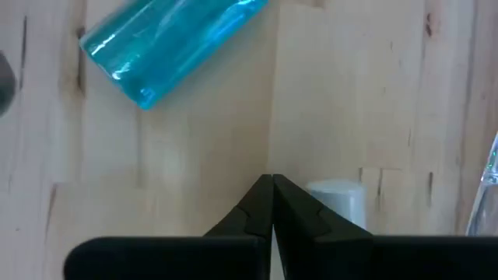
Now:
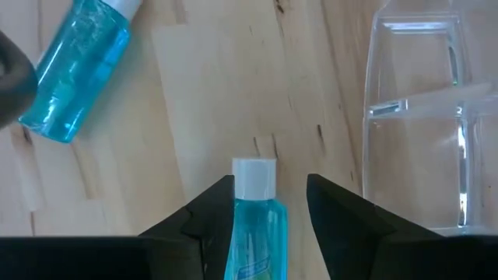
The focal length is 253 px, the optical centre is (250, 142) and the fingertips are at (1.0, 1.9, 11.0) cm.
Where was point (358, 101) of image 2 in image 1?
[478, 159]
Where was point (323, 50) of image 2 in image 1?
[459, 91]
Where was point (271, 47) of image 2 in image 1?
[407, 70]
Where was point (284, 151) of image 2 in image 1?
[387, 190]
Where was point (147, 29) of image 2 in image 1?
[276, 2]
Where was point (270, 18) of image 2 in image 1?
[415, 37]
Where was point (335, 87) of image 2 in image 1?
[459, 135]
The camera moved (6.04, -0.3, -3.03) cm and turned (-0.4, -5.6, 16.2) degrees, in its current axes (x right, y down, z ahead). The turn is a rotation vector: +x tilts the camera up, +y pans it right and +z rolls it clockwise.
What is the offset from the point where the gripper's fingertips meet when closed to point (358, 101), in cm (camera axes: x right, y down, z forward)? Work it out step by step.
Same point in image 1: (478, 159)
Lens distortion: small
Corrected for the turn = (478, 159) rotated by (0.4, 5.6, -16.2) degrees = (522, 84)
Shift in x = 522 - 358 = 164 px
Pixels from centre = 522 - 250 = 272 px
Depth = (focal length · move right - pixels from centre · move ahead) / shift = (253 · 6.04 - 272 · (-3.03)) / 164 = (1528.12 - (-824.16)) / 164 = 2352.28 / 164 = 14.3 cm
Right of the camera = (x - centre x) · depth / focal length = (358 - 250) · 14.3 / 253 = 6.1 cm
Down from the camera = (y - centre y) · depth / focal length = (101 - 142) · 14.3 / 253 = -2.3 cm
From the fingertips = (right, down, depth) - fingertips = (6.1, -2.3, 14.3) - (1.0, 1.9, 11.0) = (5.1, -4.2, 3.3) cm
Would the fingertips close on that exact spot? no
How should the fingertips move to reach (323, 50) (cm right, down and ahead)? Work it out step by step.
Same point in image 1: (459, 91)
Lens distortion: small
Corrected for the turn = (459, 91) rotated by (0.4, 5.6, -16.2) degrees = (479, 19)
Shift in x = 479 - 323 = 156 px
Pixels from centre = 479 - 250 = 229 px
Depth = (focal length · move right - pixels from centre · move ahead) / shift = (253 · 6.04 - 229 · (-3.03)) / 156 = (1528.12 - (-693.87)) / 156 = 2221.99 / 156 = 14.2 cm
Right of the camera = (x - centre x) · depth / focal length = (323 - 250) · 14.2 / 253 = 4.1 cm
Down from the camera = (y - centre y) · depth / focal length = (50 - 142) · 14.2 / 253 = -5.2 cm
From the fingertips = (right, down, depth) - fingertips = (4.1, -5.2, 14.2) - (1.0, 1.9, 11.0) = (3.1, -7.1, 3.2) cm
Would the fingertips close on that exact spot? no
